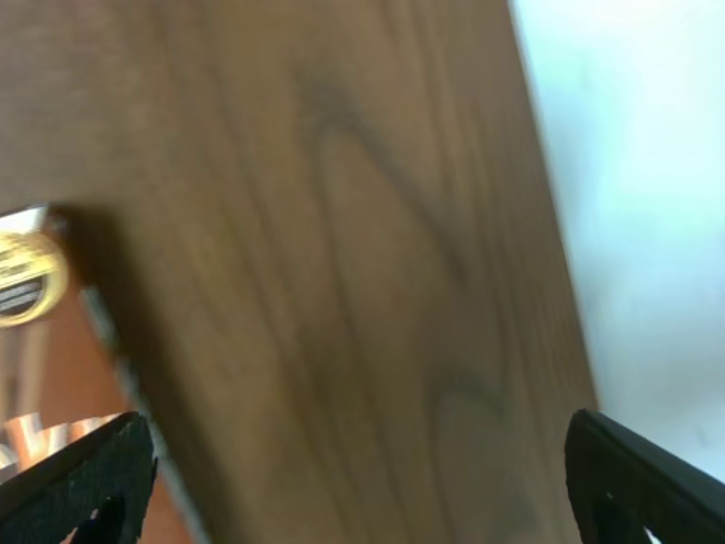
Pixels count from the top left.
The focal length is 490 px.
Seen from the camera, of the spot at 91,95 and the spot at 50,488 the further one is the spot at 91,95.
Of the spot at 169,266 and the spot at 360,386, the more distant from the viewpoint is the spot at 360,386.
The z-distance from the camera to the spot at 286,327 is 186 millimetres.
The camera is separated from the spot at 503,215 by 228 millimetres.
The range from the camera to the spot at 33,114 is 141 millimetres.
